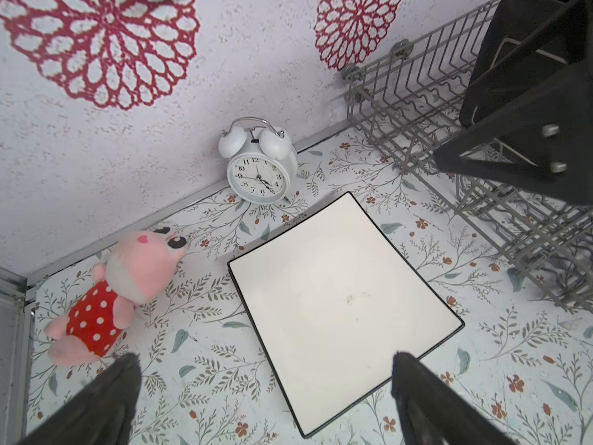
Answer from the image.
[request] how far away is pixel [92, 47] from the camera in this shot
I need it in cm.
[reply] 29.0 centimetres
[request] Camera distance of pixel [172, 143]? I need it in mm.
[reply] 427 millimetres
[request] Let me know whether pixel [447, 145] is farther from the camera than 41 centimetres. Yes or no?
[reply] no
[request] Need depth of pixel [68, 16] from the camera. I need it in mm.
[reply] 261 millimetres
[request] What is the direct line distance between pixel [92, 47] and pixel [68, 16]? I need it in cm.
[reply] 3.3 centimetres
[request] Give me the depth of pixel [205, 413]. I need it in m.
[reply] 0.320 metres
